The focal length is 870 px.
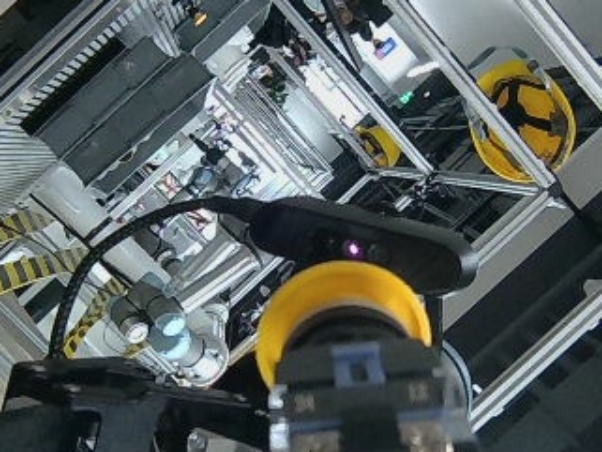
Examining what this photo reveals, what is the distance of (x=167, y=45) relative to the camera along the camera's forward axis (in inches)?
89.70

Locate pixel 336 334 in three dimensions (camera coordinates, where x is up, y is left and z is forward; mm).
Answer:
(-22, -7, 177)

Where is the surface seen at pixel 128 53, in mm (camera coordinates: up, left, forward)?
(418, 419, 2146)

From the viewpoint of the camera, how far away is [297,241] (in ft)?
1.10

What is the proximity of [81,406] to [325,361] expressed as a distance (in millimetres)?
139

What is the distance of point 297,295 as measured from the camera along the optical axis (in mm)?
189

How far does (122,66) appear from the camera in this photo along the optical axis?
214.6 cm

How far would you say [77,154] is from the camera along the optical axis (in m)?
2.20

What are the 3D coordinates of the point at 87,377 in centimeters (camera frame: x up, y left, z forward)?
(-5.0, 7.0, 28.3)

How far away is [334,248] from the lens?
33.0 centimetres

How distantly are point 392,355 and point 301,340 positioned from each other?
3.3cm

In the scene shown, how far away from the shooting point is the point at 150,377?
0.954ft

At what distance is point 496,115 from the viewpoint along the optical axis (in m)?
1.84

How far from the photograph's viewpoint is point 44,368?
27.9cm
